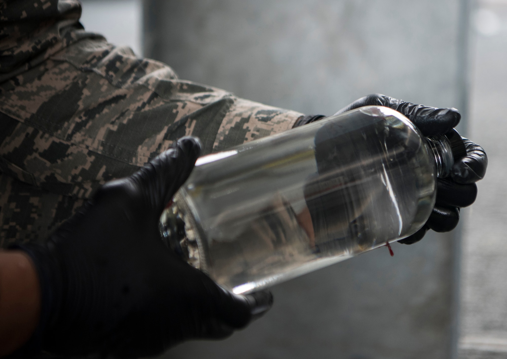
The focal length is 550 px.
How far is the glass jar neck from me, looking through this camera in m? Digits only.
0.420
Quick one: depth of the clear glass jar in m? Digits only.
0.416
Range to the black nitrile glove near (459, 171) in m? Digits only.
0.413
